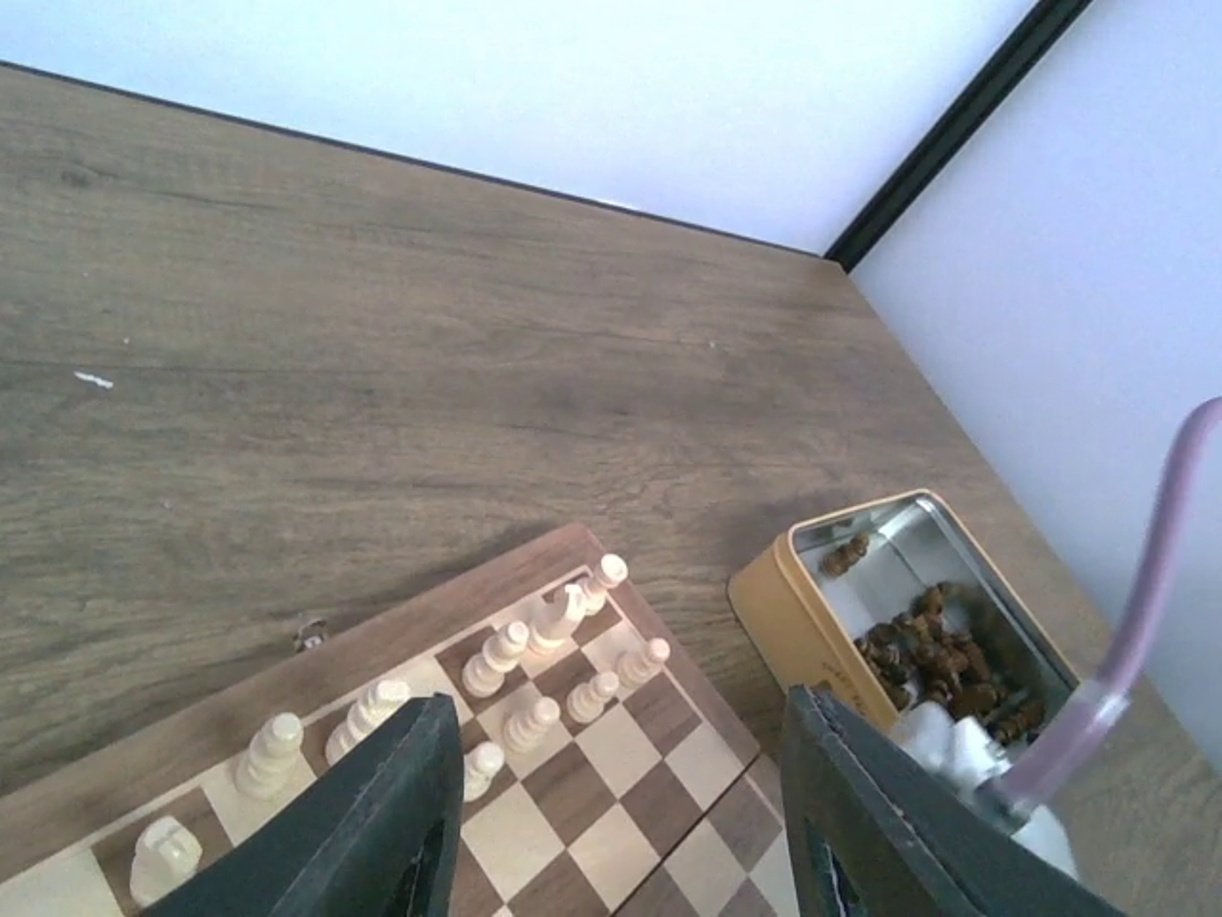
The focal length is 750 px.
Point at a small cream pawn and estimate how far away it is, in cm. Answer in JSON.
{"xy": [587, 698], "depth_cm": 31.1}
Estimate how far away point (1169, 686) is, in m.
0.66
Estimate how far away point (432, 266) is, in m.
0.50
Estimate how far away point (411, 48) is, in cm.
54.2
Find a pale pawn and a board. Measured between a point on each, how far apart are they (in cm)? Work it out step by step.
Pale pawn: at (260, 774), depth ≈ 23.0 cm
Board: at (587, 816), depth ≈ 29.1 cm
Gap in the image plane ≈ 10.7 cm
Depth gap = 29.1 - 23.0 = 6.1 cm
Total distance = √(gap in the image plane² + depth gap²) = √(10.7² + 6.1²) = 12.3 cm
